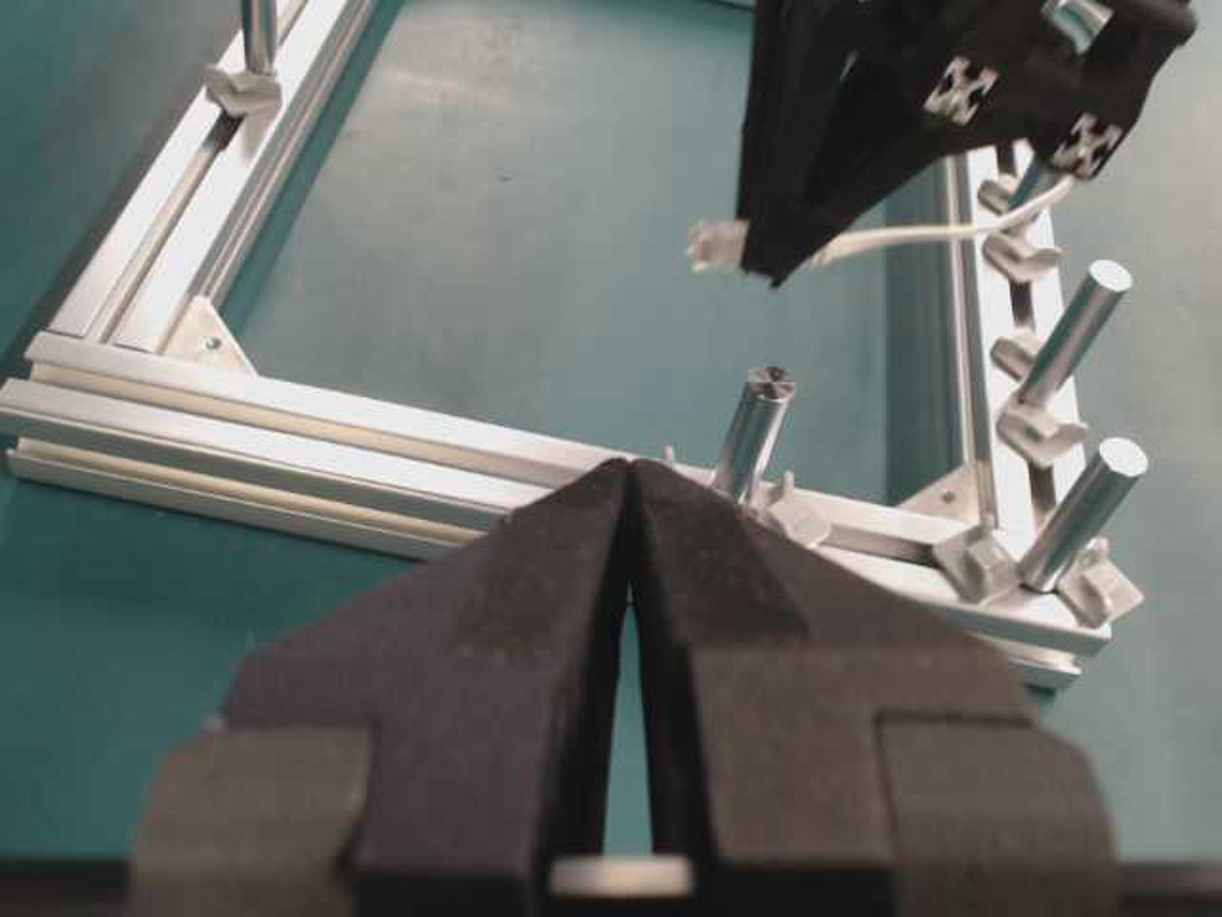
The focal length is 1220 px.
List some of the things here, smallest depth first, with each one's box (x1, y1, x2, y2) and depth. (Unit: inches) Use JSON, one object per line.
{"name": "silver metal rod", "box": [1020, 437, 1149, 592], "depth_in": 11.7}
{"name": "silver metal rod", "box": [712, 367, 796, 504], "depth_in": 12.3}
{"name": "silver metal bracket", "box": [932, 523, 1020, 604], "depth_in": 13.2}
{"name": "silver metal bracket", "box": [1058, 537, 1144, 627], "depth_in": 13.2}
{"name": "aluminum frame", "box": [0, 0, 1111, 688], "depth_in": 13.3}
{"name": "silver metal bracket", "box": [756, 472, 832, 548], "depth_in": 13.4}
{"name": "silver metal rod", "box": [1016, 260, 1132, 407], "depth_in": 13.4}
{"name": "silver metal bracket", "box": [164, 296, 256, 376], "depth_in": 14.2}
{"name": "silver metal bracket", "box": [897, 462, 981, 525], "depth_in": 14.4}
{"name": "silver metal bracket", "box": [997, 397, 1088, 470], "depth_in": 14.6}
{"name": "silver metal bracket", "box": [991, 331, 1044, 380], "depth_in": 15.4}
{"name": "silver metal bracket", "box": [204, 65, 283, 118], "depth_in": 16.2}
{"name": "silver metal rod", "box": [1010, 159, 1064, 210], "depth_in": 16.2}

